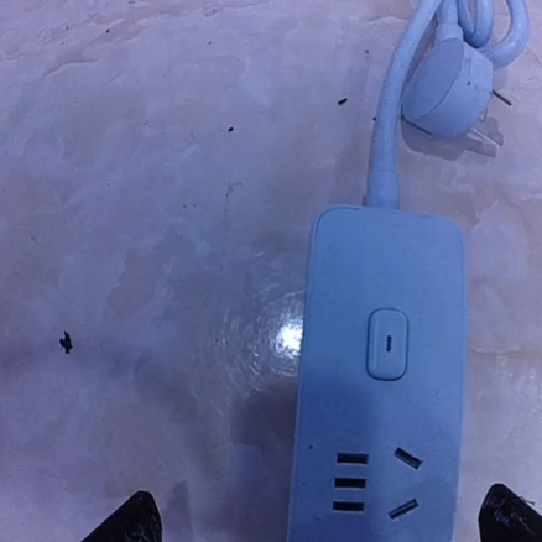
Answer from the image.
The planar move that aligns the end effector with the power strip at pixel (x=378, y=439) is 0.014 m right and 0.012 m up.
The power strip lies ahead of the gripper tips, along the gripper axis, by 0.013 m.
